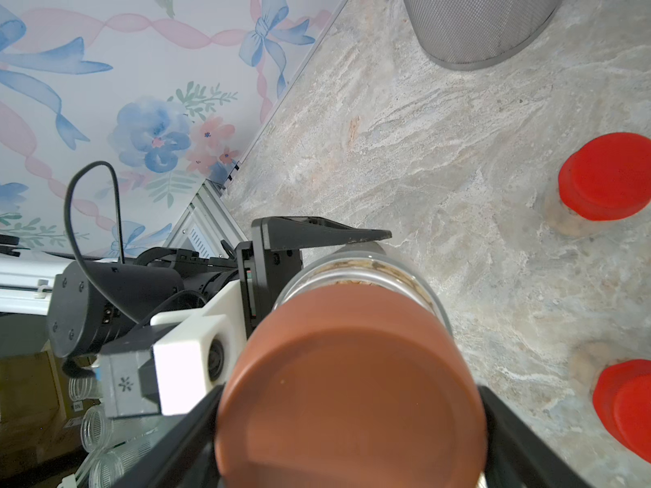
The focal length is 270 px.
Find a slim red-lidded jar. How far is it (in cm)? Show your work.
Pixel: (610, 178)
Endpoints: (584, 145), (621, 219)
Size in pixels = sqrt((621 - 584)^2 + (219 - 145)^2) = 83 px
True size: about 7.1 cm
Distance = focal length * true size / size in pixels = 270 * 7.1 / 83 = 23.1 cm
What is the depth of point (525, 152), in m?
0.387
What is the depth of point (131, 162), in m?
0.558
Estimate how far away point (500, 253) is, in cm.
38.3
